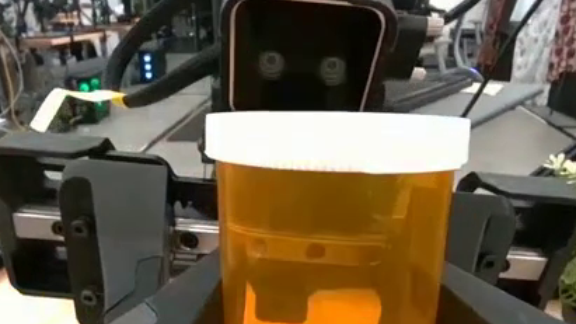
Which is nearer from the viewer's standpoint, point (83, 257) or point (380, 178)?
point (380, 178)

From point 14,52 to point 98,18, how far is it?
1.387 meters

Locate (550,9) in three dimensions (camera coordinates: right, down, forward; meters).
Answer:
(2.278, -1.322, 4.095)

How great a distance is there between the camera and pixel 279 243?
0.237ft

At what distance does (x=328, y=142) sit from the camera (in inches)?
2.64

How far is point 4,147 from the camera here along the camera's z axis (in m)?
0.134

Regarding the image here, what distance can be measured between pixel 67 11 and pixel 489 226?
536.1 centimetres

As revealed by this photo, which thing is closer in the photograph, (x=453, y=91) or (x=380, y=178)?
(x=380, y=178)

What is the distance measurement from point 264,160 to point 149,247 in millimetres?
69

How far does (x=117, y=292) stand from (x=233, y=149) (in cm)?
7.5

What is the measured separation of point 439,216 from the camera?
75mm

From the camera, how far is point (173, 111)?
469.2cm

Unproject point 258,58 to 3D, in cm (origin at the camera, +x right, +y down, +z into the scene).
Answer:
(-0.9, -3.1, 14.1)

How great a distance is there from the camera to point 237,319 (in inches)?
3.10

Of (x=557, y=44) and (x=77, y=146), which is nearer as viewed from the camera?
(x=77, y=146)

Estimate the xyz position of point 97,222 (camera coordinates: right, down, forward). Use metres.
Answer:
(-0.054, 0.017, 0.125)

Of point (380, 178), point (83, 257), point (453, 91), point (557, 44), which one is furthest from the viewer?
point (557, 44)

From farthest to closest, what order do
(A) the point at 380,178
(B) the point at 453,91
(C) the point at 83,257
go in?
(B) the point at 453,91 → (C) the point at 83,257 → (A) the point at 380,178

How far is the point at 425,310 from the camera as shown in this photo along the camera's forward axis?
7.6cm

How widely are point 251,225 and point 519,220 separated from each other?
0.118m

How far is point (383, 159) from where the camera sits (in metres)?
0.068

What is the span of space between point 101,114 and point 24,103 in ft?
2.258

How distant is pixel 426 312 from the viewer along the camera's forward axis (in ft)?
0.252
